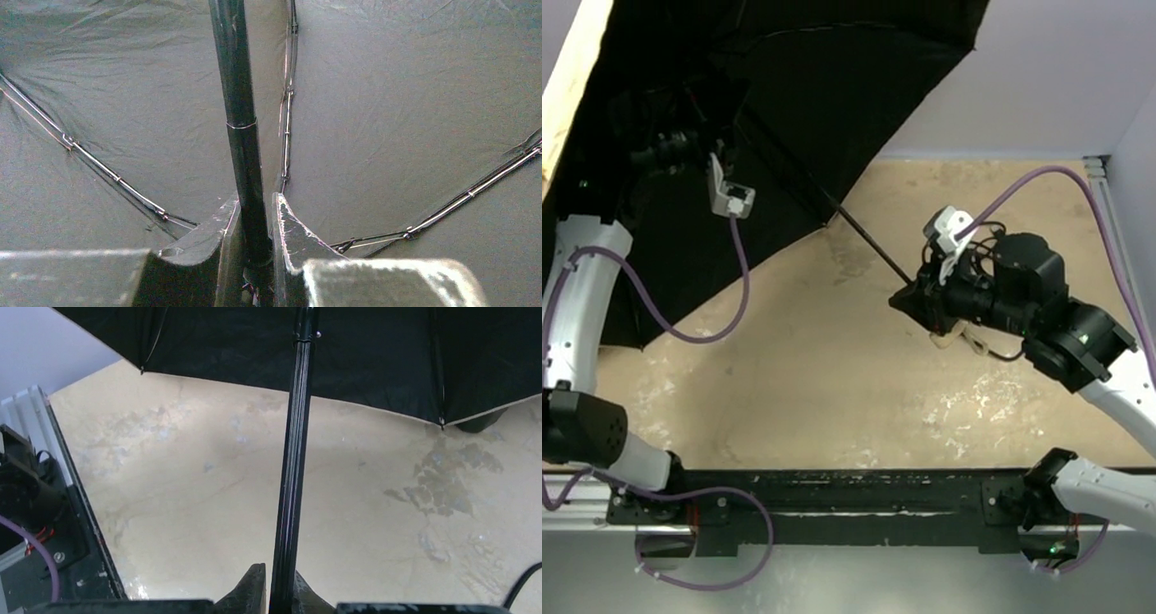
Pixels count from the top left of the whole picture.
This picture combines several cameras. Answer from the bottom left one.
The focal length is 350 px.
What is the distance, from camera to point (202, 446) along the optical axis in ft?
1.85

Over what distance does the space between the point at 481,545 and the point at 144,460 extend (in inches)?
19.68

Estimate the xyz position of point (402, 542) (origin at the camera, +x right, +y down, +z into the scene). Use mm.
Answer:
(171, 105, 438)

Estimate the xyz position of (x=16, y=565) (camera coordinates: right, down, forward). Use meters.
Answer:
(-0.354, 0.146, 0.477)

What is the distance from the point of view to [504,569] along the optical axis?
0.40 metres

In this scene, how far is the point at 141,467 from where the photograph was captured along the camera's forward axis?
55.4 centimetres

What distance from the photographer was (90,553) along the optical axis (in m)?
0.48

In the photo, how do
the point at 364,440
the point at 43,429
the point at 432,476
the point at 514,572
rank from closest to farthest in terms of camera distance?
the point at 514,572
the point at 432,476
the point at 364,440
the point at 43,429

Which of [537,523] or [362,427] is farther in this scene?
[362,427]

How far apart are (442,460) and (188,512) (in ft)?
1.23

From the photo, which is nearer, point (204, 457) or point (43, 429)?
point (204, 457)

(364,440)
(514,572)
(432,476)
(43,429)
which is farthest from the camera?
(43,429)

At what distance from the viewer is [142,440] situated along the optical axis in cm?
58.4

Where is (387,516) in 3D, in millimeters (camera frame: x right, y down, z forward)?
(157, 76, 459)

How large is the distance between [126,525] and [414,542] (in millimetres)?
398

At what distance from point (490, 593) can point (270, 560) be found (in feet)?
0.88

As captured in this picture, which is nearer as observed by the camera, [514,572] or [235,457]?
[514,572]

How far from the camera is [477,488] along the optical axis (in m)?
0.47

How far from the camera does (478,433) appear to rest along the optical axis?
1.678ft

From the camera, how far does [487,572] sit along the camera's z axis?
40.4cm

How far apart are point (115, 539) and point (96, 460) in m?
0.15

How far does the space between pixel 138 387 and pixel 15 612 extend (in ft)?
1.32

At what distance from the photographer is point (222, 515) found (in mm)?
492
